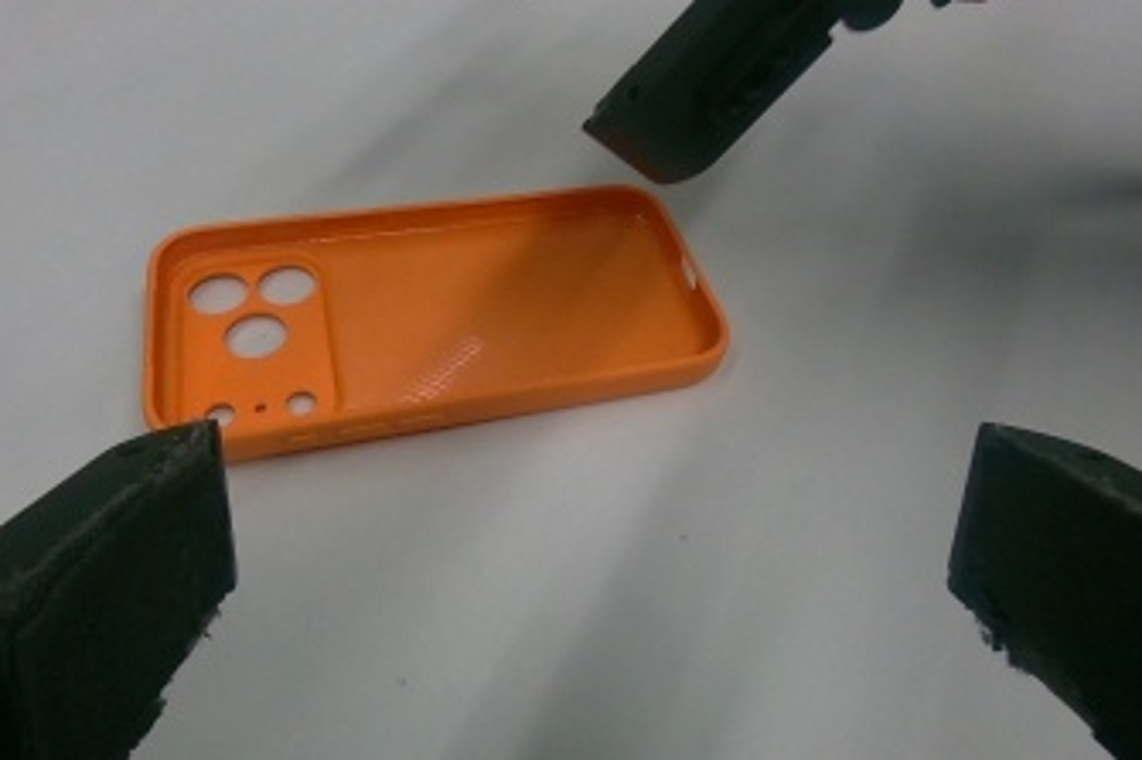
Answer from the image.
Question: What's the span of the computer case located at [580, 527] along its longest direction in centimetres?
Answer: This image doesn't seem to have a computer case in it.

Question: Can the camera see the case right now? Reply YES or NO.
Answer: YES

